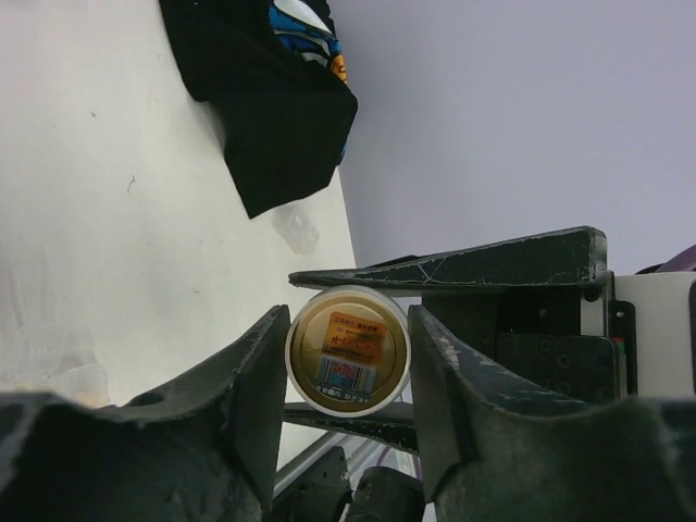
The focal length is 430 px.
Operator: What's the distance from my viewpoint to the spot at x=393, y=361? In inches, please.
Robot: 5.1
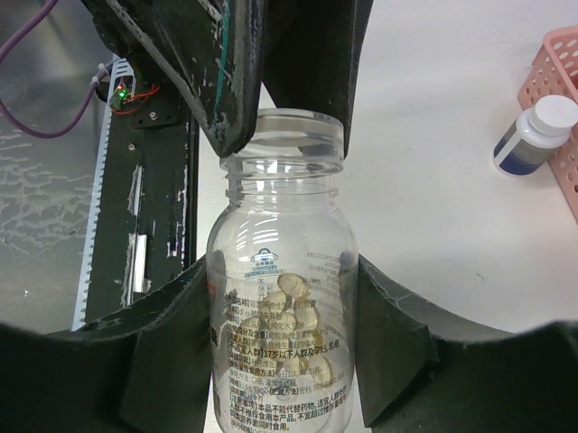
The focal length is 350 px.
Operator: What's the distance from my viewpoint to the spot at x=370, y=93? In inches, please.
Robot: 18.4
